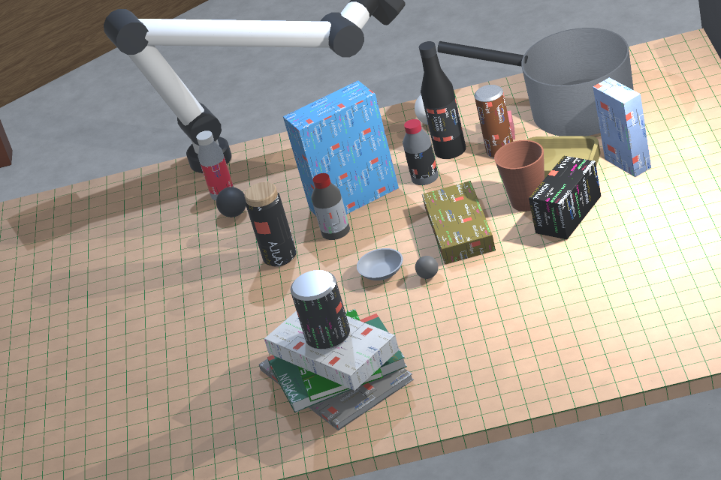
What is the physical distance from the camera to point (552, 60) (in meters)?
3.481

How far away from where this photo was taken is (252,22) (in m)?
3.372

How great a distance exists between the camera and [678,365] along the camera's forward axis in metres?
2.814

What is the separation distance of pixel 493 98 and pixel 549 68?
242 millimetres

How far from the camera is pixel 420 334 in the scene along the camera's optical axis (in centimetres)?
301.0

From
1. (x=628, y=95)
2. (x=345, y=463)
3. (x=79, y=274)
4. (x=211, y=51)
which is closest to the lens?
(x=345, y=463)

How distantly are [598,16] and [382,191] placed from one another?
214.6 cm

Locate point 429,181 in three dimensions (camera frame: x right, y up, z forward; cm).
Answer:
(12.8, 10.7, 335.0)

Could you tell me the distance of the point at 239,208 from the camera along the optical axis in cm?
337.3

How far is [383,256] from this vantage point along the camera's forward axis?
3186mm

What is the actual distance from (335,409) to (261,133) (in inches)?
94.24

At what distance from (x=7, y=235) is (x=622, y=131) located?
120.1cm

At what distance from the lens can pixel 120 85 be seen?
220.15 inches

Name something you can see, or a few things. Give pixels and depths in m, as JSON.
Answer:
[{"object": "bottle", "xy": [440, 106], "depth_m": 3.334}]

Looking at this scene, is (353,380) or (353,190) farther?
(353,190)

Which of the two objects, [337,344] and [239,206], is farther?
[239,206]

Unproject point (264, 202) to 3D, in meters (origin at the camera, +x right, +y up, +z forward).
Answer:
(-0.166, 0.066, 3.161)

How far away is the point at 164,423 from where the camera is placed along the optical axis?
2.969 meters
